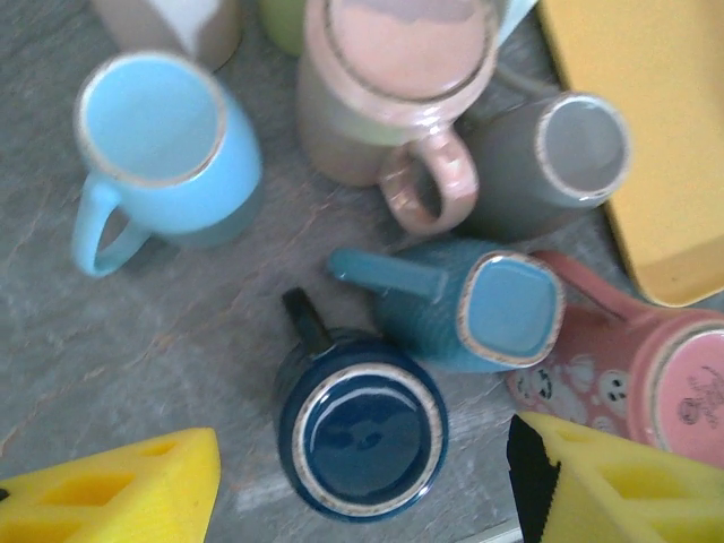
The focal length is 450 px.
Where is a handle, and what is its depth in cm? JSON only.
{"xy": [441, 149], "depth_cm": 20.4}
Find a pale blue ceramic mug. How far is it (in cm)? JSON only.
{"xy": [466, 304], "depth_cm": 19.7}
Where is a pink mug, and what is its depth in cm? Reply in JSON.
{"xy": [631, 370], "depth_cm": 20.3}
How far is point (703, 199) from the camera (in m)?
0.34
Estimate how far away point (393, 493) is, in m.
0.21
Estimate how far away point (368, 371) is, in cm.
20.6
